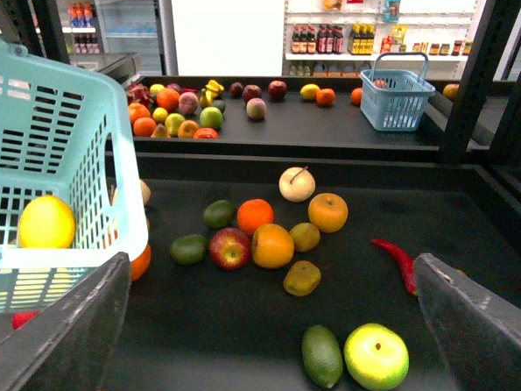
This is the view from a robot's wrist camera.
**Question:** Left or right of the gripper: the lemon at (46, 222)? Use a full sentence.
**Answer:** Relative to the gripper, the lemon at (46, 222) is on the left.

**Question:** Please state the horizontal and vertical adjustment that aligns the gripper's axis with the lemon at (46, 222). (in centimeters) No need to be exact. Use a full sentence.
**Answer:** In the end effector's frame, pointing the fingers straight at the lemon at (46, 222) calls for a shift of 26 centimeters left and 19 centimeters down.

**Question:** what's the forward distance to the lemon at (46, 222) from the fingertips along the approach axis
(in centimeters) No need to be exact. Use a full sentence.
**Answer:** For the fingertips to be even with the lemon at (46, 222), the arm must advance 29 centimeters.

